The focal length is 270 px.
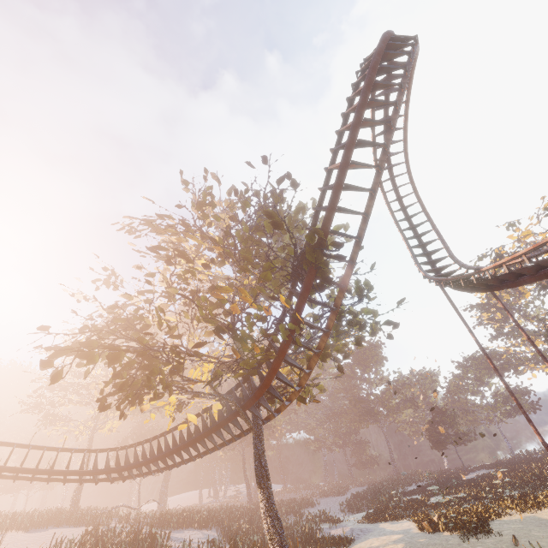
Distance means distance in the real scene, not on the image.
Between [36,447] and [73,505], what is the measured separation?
19821 mm

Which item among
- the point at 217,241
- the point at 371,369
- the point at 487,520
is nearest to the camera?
the point at 217,241

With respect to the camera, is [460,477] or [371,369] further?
[371,369]

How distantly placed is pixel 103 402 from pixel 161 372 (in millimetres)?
3687

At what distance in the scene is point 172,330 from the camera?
11891mm

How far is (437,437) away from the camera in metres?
43.0

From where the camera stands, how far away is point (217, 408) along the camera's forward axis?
40.2 feet

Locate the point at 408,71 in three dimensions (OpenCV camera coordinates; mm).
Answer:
(5410, -8176, 11062)

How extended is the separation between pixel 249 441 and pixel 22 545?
127 ft

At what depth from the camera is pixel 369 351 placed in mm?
61688

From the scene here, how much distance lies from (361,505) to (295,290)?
37.1 meters

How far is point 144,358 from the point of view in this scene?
419 inches

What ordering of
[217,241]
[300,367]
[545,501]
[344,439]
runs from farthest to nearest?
[344,439]
[545,501]
[217,241]
[300,367]

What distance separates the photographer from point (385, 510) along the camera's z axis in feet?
85.0

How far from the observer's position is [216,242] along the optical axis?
11812 millimetres

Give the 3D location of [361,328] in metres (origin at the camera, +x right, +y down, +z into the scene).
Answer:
(4.16, 2.58, 12.98)

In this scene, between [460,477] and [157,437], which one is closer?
[157,437]

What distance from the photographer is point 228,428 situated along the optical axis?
46.9ft

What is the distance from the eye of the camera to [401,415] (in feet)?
199

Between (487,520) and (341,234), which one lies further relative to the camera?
(487,520)

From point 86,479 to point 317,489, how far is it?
60560mm

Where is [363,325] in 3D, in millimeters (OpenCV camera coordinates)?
(4222, 2445, 12930)

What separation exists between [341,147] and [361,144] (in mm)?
881
